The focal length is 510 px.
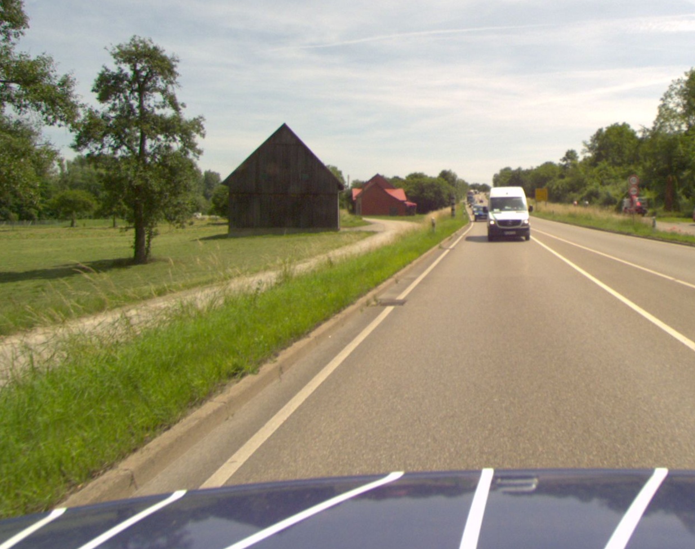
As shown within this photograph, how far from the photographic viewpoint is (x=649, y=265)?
12823 millimetres

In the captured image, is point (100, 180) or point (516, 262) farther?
point (100, 180)

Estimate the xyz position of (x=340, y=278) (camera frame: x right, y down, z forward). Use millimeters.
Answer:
(-3, 67, 11217)

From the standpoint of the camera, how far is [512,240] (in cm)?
2378

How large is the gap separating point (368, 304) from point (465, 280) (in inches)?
144

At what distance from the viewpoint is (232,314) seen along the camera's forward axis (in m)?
8.28

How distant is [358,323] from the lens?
26.1 ft

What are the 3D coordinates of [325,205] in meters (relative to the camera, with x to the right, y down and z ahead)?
(-1.56, -6.95, 53.25)

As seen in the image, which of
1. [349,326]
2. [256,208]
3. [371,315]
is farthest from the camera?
[256,208]

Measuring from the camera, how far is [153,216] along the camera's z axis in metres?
29.0

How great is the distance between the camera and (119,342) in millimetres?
7502

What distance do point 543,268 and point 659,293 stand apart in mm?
4969

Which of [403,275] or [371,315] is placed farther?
[403,275]

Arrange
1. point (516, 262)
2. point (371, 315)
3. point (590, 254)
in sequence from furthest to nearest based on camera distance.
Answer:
1. point (590, 254)
2. point (516, 262)
3. point (371, 315)

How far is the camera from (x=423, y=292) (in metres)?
10.3

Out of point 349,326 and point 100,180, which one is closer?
point 349,326

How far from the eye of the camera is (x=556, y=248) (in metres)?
19.1

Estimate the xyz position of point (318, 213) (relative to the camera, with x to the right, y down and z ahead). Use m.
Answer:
(-2.19, -6.10, 53.35)

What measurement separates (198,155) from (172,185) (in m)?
2.80

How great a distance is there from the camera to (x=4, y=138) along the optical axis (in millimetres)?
17990

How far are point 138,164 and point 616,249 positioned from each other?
23.5 meters

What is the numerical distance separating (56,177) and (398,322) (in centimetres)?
1695

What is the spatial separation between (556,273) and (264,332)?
806 cm
